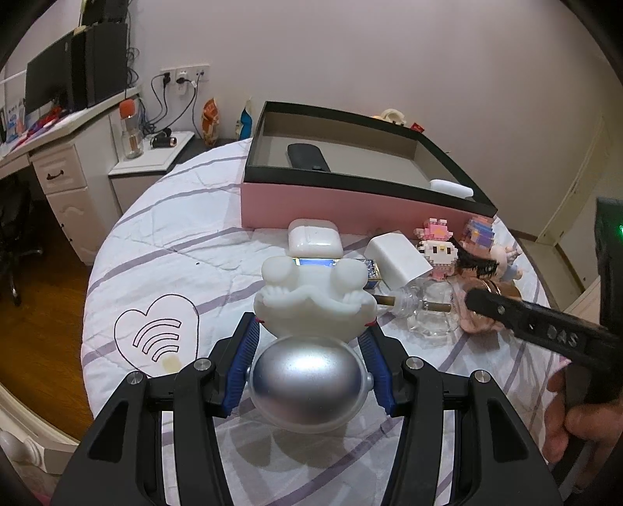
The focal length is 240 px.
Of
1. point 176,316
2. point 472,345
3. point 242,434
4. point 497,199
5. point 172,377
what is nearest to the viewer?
point 172,377

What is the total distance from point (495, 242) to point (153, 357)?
410 millimetres

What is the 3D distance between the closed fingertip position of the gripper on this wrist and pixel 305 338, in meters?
0.046

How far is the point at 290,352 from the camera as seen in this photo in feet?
0.258

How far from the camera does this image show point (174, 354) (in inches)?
4.75

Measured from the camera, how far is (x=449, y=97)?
925 mm

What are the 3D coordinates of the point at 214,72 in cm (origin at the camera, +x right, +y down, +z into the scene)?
(-41.5, -83.5, 79.3)

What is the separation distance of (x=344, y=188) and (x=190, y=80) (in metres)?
1.116

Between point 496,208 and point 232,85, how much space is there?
112.6 cm

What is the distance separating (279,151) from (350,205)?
6.71 inches

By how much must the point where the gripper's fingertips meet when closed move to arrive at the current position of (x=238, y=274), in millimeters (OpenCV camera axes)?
(-49, -21, 39)

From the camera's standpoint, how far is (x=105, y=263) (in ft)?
0.492

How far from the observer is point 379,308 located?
0.564 feet

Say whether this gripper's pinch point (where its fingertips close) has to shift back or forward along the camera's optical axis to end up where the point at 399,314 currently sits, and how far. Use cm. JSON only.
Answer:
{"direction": "forward", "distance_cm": 3.2}

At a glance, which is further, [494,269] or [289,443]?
[494,269]

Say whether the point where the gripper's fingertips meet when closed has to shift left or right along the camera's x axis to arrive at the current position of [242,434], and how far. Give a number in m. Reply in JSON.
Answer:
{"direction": "left", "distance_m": 0.034}

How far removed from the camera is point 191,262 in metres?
0.168

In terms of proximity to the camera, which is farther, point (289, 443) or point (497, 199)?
point (497, 199)

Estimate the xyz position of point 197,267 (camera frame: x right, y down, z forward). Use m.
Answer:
(-0.080, 0.009, 0.166)

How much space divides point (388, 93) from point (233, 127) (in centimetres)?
79.1

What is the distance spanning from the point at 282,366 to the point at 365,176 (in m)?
0.284

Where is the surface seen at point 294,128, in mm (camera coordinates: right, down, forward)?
(-19, -207, 351)

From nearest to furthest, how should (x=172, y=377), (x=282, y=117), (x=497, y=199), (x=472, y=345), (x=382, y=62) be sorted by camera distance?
(x=172, y=377) → (x=472, y=345) → (x=282, y=117) → (x=382, y=62) → (x=497, y=199)

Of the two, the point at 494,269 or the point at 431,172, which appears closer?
the point at 494,269

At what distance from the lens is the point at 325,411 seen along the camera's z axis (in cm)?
6.7

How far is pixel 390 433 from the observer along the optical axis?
109mm

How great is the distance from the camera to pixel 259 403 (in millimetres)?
73
